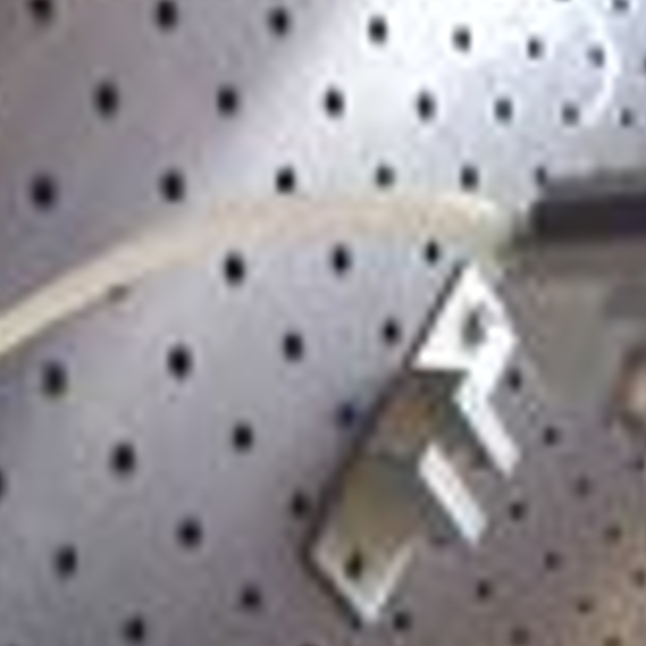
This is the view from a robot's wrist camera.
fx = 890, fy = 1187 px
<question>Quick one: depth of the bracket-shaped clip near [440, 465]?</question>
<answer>Roughly 9.6 in</answer>
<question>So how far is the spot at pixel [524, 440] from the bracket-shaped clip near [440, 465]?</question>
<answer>Roughly 2.8 in</answer>
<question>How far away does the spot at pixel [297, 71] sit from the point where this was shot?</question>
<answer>Roughly 9.9 in</answer>
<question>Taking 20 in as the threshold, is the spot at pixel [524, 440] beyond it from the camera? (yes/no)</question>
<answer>No</answer>
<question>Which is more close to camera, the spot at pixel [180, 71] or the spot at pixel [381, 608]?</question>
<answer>The spot at pixel [180, 71]</answer>
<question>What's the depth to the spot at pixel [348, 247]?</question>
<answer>Roughly 10.3 in</answer>
